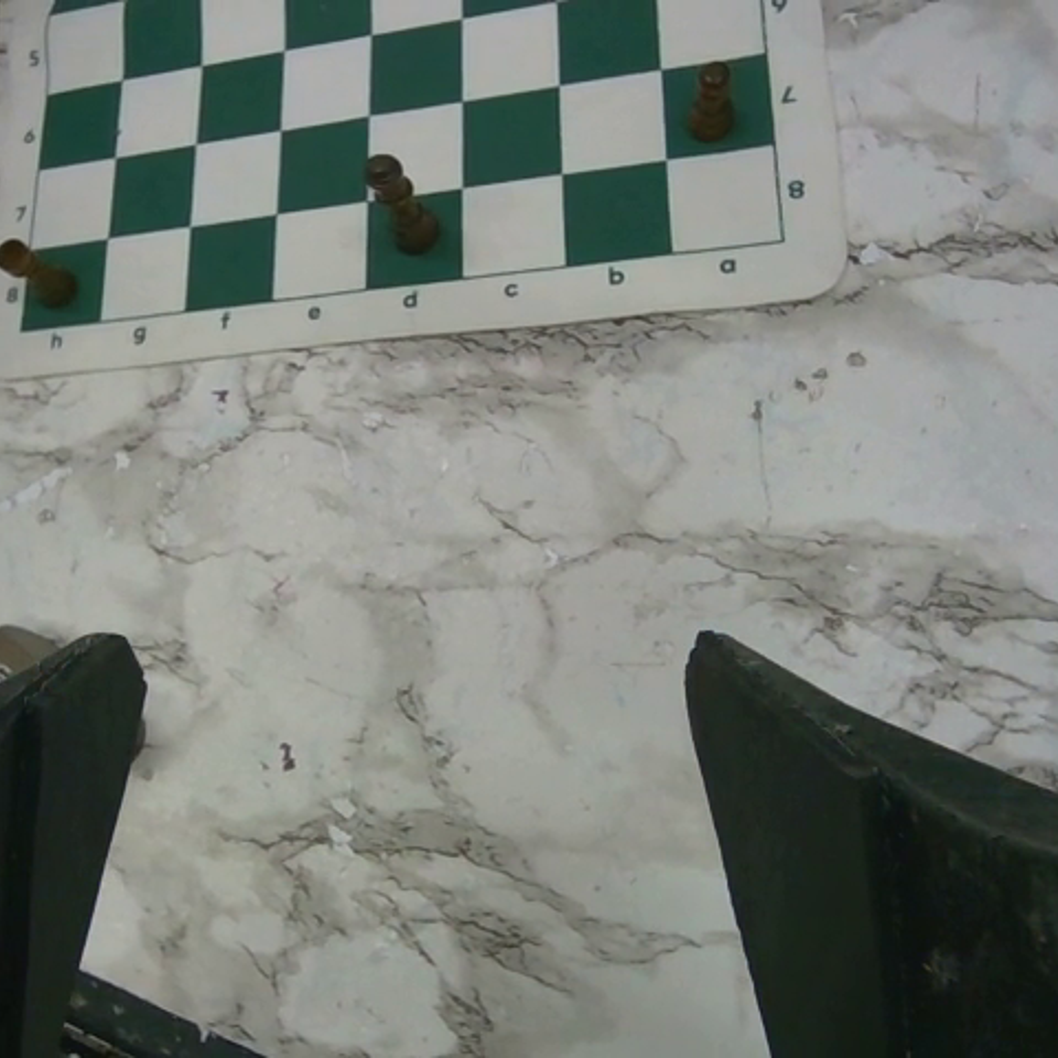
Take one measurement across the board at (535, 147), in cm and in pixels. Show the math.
Real span: about 33.1 cm
Endpoints: (4, 192), (832, 123)
Span in the image = sqrt((832 - 4)^2 + (192 - 123)^2) = 831 px
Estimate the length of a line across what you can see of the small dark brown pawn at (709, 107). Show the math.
Real span: about 2.6 cm
Endpoints: (709, 65), (709, 142)
Span in the image = 142 - 65 = 77 px
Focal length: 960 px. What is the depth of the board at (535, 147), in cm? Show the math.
Depth = focal length * real span / span in the image = 960 * 33.1 / 831 = 38.2 cm
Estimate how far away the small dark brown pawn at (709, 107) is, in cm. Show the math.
Depth = focal length * real span / span in the image = 960 * 2.6 / 77 = 32.4 cm
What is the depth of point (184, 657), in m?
0.34
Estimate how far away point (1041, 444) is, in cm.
29.2
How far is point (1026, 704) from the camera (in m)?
0.28
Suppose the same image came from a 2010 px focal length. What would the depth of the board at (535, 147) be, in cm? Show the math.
Depth = focal length * real span / span in the image = 2010 * 33.1 / 831 = 80.1 cm
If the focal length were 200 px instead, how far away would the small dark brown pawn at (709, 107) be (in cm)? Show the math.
Depth = focal length * real span / span in the image = 200 * 2.6 / 77 = 6.8 cm
